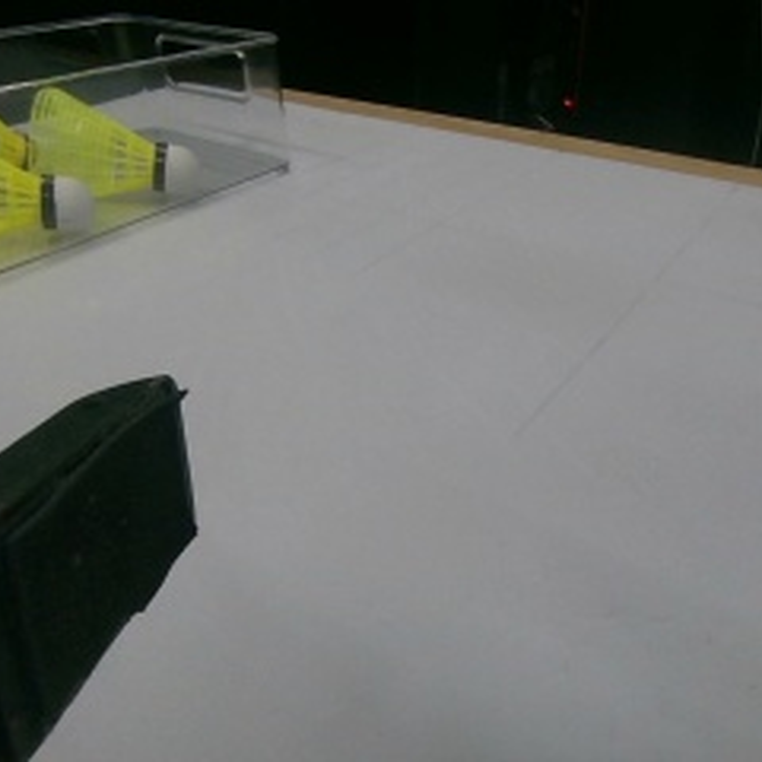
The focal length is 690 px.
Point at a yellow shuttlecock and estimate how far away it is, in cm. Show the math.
Location: (90, 150)
Opposite edges: (34, 123), (174, 190)
Apparent span = √((174 − 34)² + (190 − 123)²) = 155 px
Physical span ≈ 7.2 cm
Distance from the camera = focal length × physical span / apparent span = 690 × 7.2 / 155 = 32.1 cm
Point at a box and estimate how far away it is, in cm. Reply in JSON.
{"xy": [176, 77], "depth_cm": 34.4}
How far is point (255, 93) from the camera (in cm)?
38.5
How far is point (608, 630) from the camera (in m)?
0.16
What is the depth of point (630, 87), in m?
1.57
